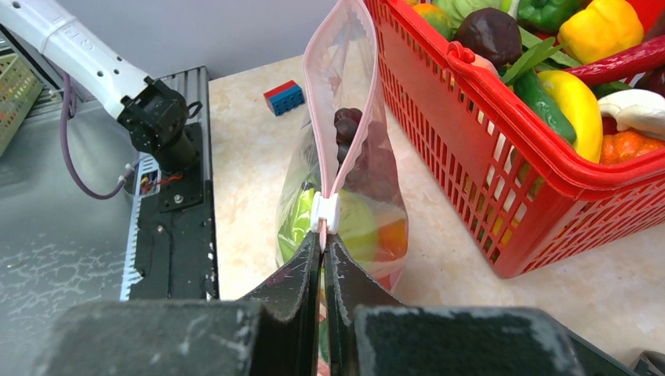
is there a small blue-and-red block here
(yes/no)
yes

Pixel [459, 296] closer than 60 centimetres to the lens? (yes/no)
yes

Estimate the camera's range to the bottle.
I can't find the bottle in this picture.

